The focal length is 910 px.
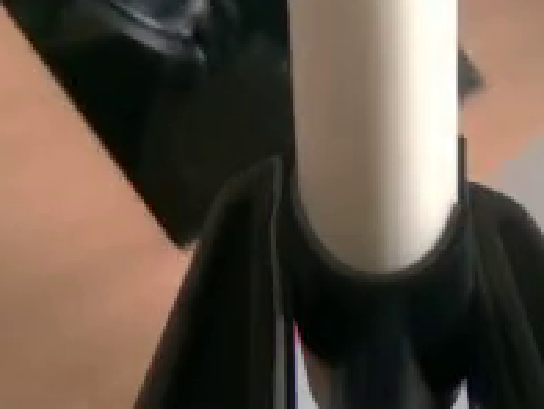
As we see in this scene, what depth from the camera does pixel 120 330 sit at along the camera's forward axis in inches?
21.97

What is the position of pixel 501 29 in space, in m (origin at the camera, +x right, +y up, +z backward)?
(0.311, 0.237, -1.207)

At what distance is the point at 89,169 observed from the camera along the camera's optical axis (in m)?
0.610

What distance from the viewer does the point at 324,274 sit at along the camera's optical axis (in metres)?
0.097

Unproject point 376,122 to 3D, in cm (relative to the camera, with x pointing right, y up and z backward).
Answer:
(1.0, 0.8, -8.8)

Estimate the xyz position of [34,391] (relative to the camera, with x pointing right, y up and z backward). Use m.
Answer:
(-0.130, -0.102, -0.489)

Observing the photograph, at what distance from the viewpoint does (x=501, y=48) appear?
3.834ft

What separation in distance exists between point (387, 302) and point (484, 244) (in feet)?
0.053

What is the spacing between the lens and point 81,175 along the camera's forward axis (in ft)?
1.974

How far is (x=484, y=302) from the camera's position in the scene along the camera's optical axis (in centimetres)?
9.7

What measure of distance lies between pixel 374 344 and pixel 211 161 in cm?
54.4

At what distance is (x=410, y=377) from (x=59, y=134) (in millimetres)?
529

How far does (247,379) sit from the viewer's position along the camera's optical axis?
3.31 inches

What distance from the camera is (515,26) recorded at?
4.102 feet

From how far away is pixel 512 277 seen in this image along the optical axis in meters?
0.098
